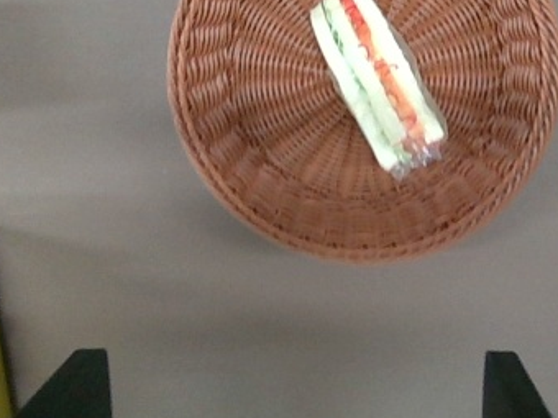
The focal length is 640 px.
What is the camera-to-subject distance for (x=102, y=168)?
1.884 ft

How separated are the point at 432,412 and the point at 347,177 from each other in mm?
254

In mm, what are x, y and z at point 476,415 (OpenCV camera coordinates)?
(191, 199, 613)

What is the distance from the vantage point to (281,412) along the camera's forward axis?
25.14 inches

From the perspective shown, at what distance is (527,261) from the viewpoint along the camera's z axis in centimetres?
55.2

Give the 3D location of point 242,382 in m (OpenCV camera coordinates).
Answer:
(-0.033, 0.165, 0.632)

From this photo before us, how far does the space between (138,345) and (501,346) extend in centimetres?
34.1

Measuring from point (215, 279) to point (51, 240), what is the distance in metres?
0.152

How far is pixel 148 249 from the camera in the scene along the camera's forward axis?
596mm

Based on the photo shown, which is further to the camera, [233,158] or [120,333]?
[120,333]

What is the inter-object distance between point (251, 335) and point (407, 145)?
286 mm

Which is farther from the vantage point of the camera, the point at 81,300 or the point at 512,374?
the point at 81,300

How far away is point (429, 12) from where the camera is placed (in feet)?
1.555

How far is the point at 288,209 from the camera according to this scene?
0.530 m

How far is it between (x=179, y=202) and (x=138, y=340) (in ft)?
0.482

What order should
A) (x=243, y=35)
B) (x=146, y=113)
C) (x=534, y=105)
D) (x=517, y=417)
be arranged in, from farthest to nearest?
(x=146, y=113), (x=243, y=35), (x=534, y=105), (x=517, y=417)

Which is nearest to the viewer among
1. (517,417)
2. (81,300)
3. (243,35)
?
(517,417)

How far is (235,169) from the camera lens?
521 mm

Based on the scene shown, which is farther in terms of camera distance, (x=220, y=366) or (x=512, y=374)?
(x=220, y=366)

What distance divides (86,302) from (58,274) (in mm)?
36

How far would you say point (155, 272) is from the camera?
23.75 inches

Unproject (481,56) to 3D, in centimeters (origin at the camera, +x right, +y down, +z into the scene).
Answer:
(16.0, -12.1, 48.2)

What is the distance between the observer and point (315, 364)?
61.6 cm
